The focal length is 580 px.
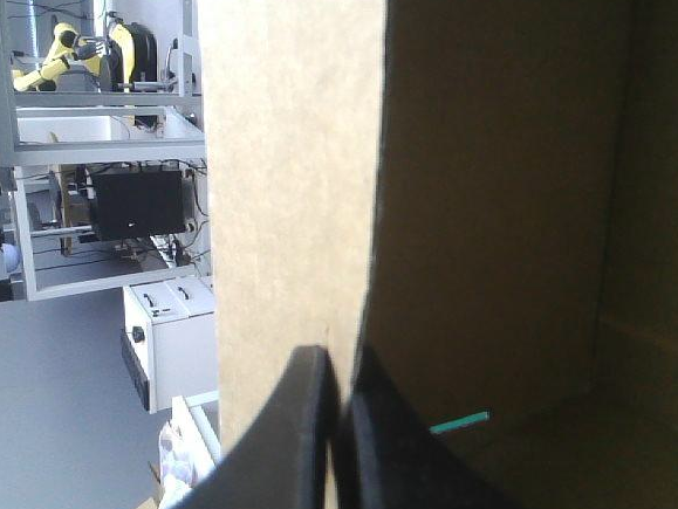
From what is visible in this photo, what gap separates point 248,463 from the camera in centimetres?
7.7

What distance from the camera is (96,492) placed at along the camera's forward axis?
4.493 feet

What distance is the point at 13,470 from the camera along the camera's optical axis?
4.635ft

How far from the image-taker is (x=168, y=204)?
100.8 centimetres

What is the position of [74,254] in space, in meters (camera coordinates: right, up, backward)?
(-0.467, 0.000, -1.022)

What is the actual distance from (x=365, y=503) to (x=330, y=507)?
38 millimetres

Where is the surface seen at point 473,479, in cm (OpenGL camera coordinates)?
(1.6, -2.7, -7.1)

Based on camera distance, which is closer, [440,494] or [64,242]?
[440,494]

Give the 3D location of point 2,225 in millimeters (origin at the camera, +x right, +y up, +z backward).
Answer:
(-585, 51, -1008)

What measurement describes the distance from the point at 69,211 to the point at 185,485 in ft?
1.78

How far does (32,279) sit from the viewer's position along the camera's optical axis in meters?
0.95

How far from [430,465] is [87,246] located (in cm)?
106.0

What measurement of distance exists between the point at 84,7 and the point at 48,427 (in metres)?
1.13

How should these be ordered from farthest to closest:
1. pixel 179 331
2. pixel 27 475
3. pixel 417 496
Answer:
pixel 27 475, pixel 179 331, pixel 417 496

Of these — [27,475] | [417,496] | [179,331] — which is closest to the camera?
[417,496]

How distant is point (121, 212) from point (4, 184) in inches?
6.87

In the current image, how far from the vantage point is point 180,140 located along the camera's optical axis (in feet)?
3.16

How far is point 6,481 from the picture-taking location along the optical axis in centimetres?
139.0

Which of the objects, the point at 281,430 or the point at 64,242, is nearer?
the point at 281,430

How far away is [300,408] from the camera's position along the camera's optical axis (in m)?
0.09

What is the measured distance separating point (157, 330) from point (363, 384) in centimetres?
72.3

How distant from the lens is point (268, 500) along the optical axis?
0.07 meters

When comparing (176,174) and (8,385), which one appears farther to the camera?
(8,385)
